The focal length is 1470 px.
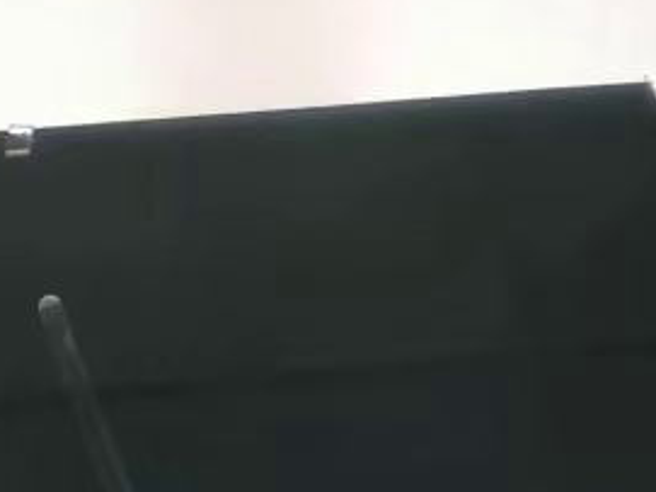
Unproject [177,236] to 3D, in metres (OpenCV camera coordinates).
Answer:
(-0.103, -0.006, 1.027)

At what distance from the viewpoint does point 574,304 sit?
93.8 centimetres

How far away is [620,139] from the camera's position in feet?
3.654

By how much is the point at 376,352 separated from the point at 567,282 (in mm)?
145

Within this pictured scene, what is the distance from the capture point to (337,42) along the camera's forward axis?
10.028ft

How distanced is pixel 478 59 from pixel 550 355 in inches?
83.65

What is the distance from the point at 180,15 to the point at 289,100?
45.4 cm

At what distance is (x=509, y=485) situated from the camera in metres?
0.800

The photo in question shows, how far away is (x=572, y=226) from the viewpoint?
39.93 inches

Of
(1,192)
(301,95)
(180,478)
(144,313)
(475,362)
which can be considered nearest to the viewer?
(180,478)

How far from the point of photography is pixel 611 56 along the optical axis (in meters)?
2.952

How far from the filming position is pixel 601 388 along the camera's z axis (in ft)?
2.838

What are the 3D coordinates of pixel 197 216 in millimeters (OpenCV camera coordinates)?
(-91, -20, 1047)

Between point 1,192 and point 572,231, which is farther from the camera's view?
point 1,192

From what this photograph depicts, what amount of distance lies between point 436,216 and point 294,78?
6.329 feet

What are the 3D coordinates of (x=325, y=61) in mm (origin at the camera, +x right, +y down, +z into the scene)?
(-3, -367, 2987)

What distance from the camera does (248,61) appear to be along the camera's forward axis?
9.850ft

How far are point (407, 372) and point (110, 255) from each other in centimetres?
23.8

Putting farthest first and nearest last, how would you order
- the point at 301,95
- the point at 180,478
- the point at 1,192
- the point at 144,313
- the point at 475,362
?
1. the point at 301,95
2. the point at 1,192
3. the point at 144,313
4. the point at 475,362
5. the point at 180,478

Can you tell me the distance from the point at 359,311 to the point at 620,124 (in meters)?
0.310

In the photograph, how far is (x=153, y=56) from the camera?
3.031 meters

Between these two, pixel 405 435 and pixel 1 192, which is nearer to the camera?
pixel 405 435
